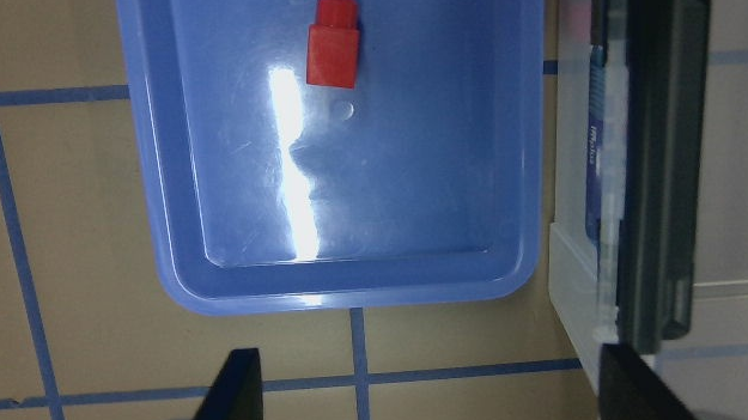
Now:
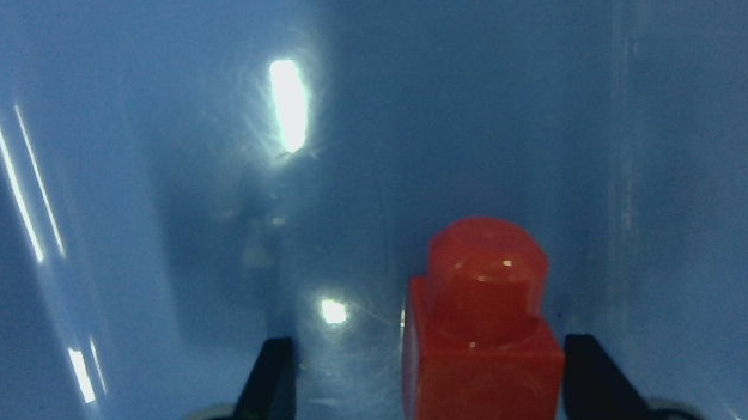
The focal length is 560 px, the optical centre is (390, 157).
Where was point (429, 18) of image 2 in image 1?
out of view
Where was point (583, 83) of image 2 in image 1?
out of view
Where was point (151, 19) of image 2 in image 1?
out of view
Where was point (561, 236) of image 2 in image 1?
out of view
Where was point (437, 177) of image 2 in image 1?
out of view
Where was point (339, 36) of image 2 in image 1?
out of view
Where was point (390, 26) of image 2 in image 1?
out of view
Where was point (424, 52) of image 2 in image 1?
out of view
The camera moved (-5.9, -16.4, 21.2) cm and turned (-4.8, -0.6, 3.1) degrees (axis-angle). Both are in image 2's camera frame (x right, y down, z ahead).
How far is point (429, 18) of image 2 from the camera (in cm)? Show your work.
Same point in image 1: out of view, so can't triangulate
Depth ≈ 14.0 cm
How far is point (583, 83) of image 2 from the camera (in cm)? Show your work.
Same point in image 1: out of view, so can't triangulate
Depth ≈ 14.8 cm
